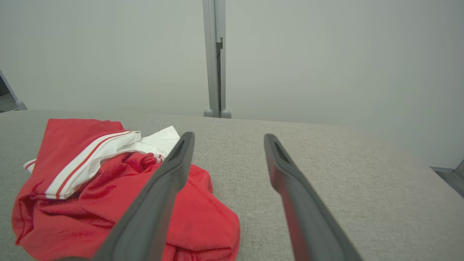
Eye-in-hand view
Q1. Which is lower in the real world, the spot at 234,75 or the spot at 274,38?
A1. spot at 234,75

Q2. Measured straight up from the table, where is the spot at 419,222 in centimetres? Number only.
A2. 0.0

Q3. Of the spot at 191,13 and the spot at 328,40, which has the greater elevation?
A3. spot at 191,13

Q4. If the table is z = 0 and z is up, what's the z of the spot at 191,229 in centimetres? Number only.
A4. 3.5

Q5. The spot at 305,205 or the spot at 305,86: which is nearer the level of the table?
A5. spot at 305,86

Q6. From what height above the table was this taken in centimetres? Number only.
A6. 18.3

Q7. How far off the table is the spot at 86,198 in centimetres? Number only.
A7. 3.1

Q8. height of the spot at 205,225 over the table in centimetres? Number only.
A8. 3.6

